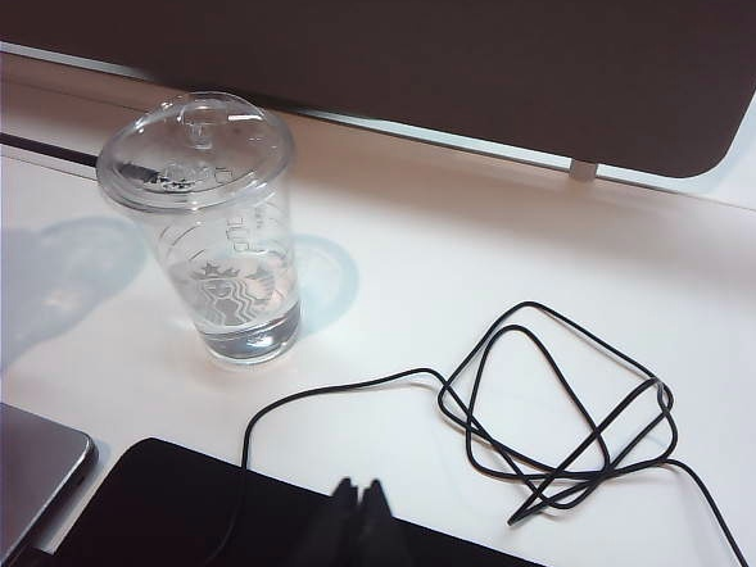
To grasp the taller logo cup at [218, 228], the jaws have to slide left.
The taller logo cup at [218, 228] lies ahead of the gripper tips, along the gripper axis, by 0.19 meters.
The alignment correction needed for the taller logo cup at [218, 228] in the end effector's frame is 0.09 meters left and 0.05 meters down.
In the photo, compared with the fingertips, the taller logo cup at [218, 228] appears higher.
